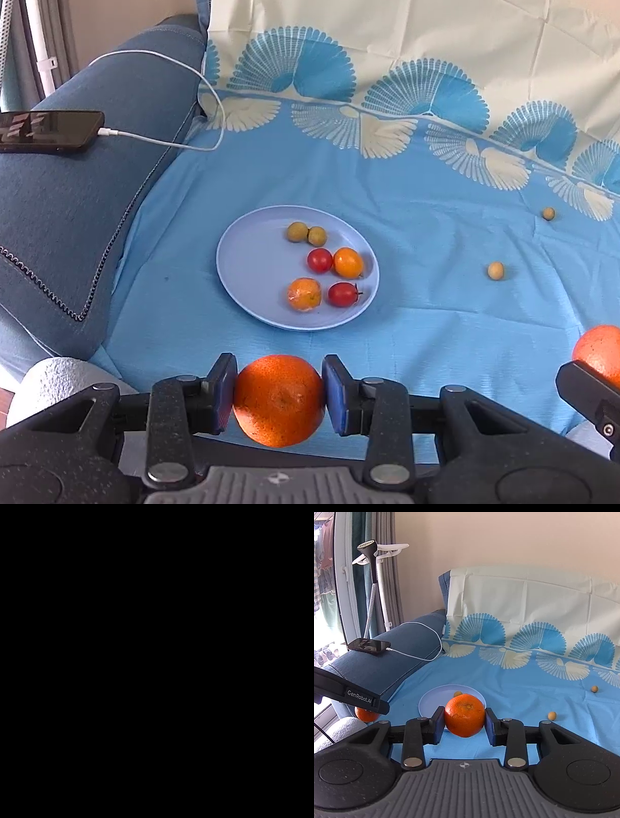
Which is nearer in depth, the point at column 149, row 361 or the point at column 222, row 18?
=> the point at column 149, row 361
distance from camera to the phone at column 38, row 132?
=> 0.327 m
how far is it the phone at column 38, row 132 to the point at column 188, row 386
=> 0.395 m
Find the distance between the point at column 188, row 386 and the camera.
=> 0.095 m
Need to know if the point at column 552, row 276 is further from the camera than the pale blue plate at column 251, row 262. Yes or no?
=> yes
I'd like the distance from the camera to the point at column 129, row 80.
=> 0.482 m
